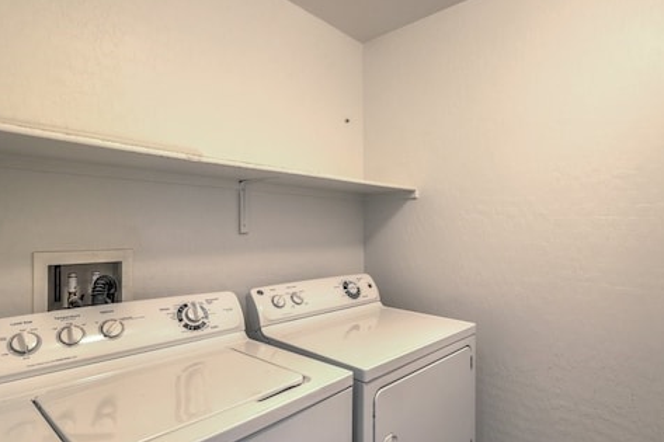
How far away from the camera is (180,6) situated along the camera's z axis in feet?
5.44

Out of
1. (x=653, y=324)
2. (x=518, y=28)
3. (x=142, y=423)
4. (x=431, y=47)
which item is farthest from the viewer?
(x=431, y=47)

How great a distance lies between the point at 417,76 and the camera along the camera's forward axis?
7.00 ft

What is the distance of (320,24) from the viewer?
219cm

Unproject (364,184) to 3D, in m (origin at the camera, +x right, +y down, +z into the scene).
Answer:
(0.17, -0.18, 1.82)

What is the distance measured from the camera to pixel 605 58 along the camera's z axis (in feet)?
4.77

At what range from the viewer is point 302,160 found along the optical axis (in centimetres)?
207

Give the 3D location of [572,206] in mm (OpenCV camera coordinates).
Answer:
(1063, -61, 1514)

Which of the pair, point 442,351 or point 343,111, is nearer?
point 442,351

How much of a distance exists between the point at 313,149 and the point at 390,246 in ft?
2.40

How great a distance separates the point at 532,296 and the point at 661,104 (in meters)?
0.91

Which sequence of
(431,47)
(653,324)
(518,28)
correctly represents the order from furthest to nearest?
1. (431,47)
2. (518,28)
3. (653,324)

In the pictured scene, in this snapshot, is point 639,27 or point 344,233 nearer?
point 639,27

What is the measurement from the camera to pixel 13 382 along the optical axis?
101cm

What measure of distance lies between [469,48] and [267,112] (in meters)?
1.10

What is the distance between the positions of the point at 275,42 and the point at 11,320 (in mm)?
1598

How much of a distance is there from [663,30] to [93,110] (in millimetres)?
2121

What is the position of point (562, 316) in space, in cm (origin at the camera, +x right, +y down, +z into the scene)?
(104, 43, 151)

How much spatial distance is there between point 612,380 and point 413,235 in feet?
3.84

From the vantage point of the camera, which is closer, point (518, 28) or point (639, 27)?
point (639, 27)

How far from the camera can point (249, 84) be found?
1.87 meters

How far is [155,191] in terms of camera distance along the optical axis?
5.06ft

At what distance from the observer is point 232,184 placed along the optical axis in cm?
177
